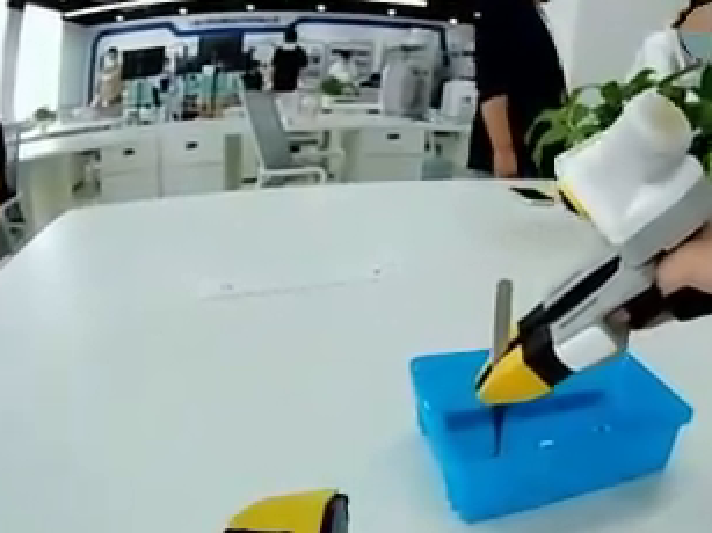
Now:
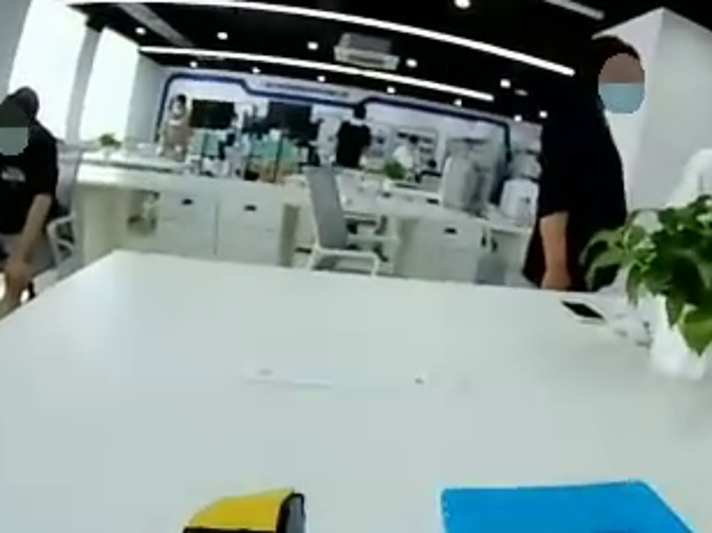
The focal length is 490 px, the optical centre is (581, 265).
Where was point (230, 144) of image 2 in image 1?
[165, 90]
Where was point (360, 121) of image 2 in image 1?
[293, 44]
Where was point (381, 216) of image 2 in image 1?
[323, 131]
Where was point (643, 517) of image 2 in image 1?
[612, 372]
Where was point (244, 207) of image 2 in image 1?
[186, 146]
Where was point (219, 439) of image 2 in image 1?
[187, 357]
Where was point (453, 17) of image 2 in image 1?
out of view
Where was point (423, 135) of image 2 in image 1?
[358, 48]
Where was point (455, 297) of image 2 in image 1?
[403, 193]
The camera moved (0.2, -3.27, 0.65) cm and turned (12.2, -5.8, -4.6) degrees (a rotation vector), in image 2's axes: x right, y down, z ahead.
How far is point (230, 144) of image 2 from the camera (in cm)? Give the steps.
Same point in image 1: (165, 90)
Lens distortion: too large to triangulate
Depth: about 419.8 cm
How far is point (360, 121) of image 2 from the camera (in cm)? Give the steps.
Same point in image 1: (293, 44)
Lens distortion: too large to triangulate
Depth: about 474.8 cm
